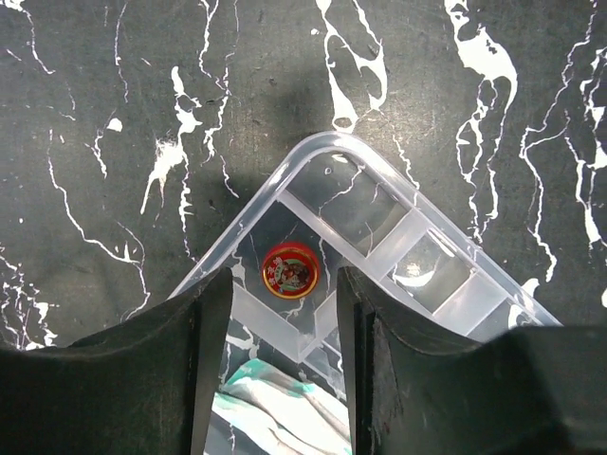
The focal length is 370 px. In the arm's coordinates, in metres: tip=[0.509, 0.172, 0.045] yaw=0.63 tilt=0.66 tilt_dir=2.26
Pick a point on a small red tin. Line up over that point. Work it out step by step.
Small red tin: at (291, 270)
Spot straight below the gripper: (286, 261)
Error right in the picture: about 0.002 m
Error up in the picture: about -0.004 m
Picture right, in the arm's axes = (cos(yaw), sin(yaw)) = (cos(0.63), sin(0.63)) = (0.808, 0.589)
Picture up, in the arm's axes = (-sin(yaw), cos(yaw)) = (-0.589, 0.808)
Move = error right * picture right + error up * picture up = 0.002 * (0.808, 0.589) + (-0.004) * (-0.589, 0.808) = (0.004, -0.002) m
Goal = tip + move = (0.509, 0.172) + (0.004, -0.002) = (0.513, 0.170) m
Length of the move = sqrt(0.004^2 + (-0.002)^2) = 0.004 m
Already lined up (within 0.02 m)? 0.004 < 0.02, so yes
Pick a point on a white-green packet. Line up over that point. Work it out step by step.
White-green packet: at (276, 417)
Spot straight below the gripper: (286, 261)
Error right in the picture: about -0.006 m
Error up in the picture: about -0.087 m
Picture right, in the arm's axes = (cos(yaw), sin(yaw)) = (cos(0.63), sin(0.63)) = (0.808, 0.589)
Picture up, in the arm's axes = (-sin(yaw), cos(yaw)) = (-0.589, 0.808)
Move = error right * picture right + error up * picture up = -0.006 * (0.808, 0.589) + (-0.087) * (-0.589, 0.808) = (0.046, -0.074) m
Goal = tip + move = (0.509, 0.172) + (0.046, -0.074) = (0.555, 0.098) m
Length of the move = sqrt(0.046^2 + (-0.074)^2) = 0.087 m
Already lined up (within 0.02 m)? 0.087 >= 0.02, so no
